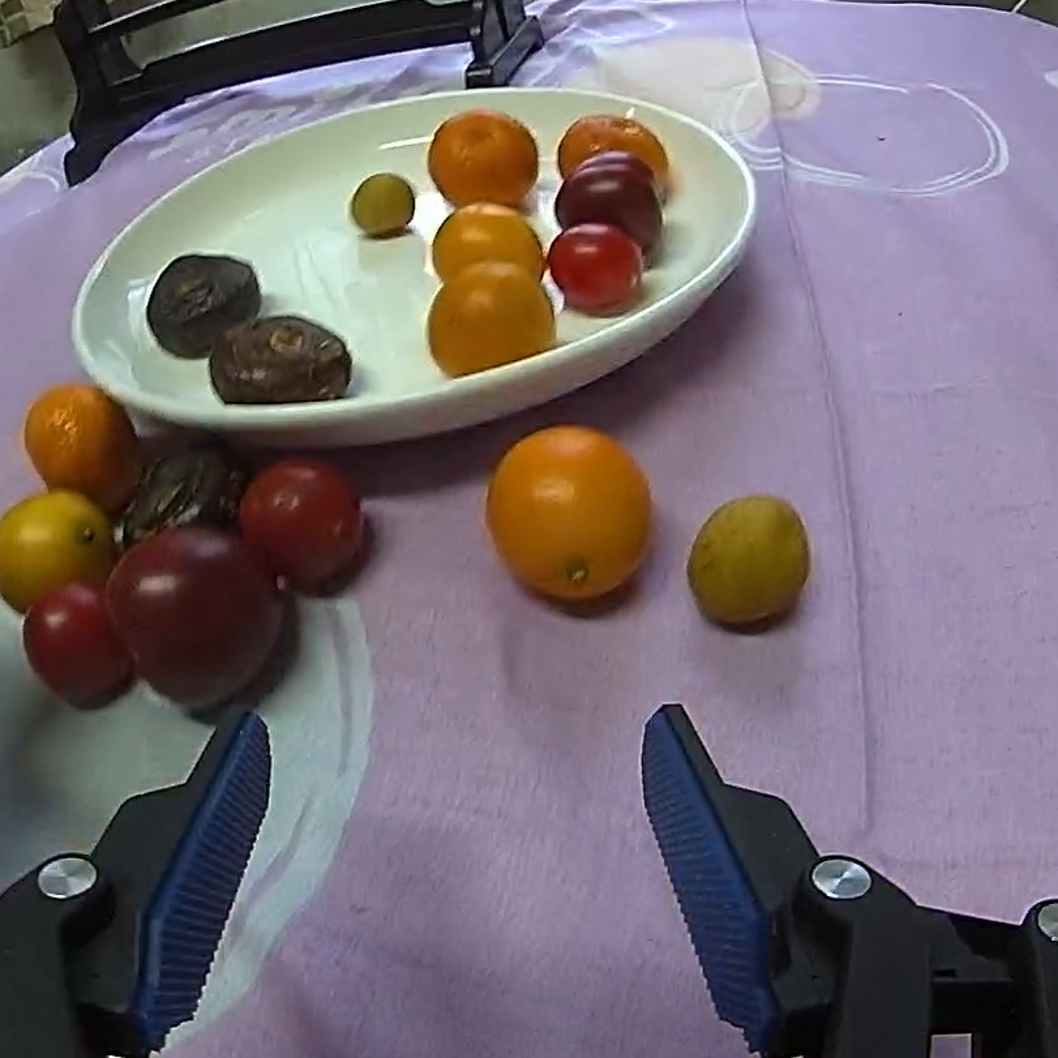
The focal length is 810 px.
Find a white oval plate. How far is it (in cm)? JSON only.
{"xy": [275, 204], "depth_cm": 35.5}
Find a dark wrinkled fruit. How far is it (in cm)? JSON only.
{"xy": [204, 298], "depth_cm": 26.5}
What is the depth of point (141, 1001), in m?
0.061
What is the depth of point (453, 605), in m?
0.190
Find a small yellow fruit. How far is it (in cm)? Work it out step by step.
Position in the image: (748, 568)
Opposite edges: (739, 500), (759, 622)
Size in pixels = √((759 - 739)² + (622 - 500)²) = 124 px
True size ≈ 2.6 cm
Depth = focal length · true size / size in pixels = 810 · 2.6 / 124 = 17.0 cm
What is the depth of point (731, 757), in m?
0.149
